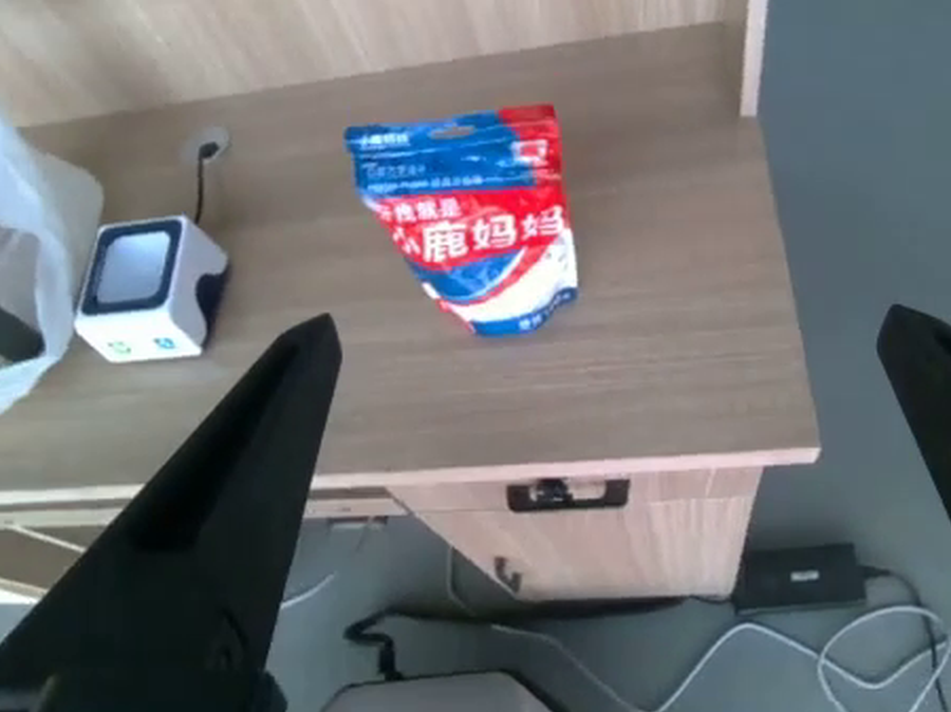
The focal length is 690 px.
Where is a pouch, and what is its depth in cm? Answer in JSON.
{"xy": [476, 220], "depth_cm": 48.7}
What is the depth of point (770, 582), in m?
1.101
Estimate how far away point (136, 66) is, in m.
0.761
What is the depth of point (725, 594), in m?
1.033
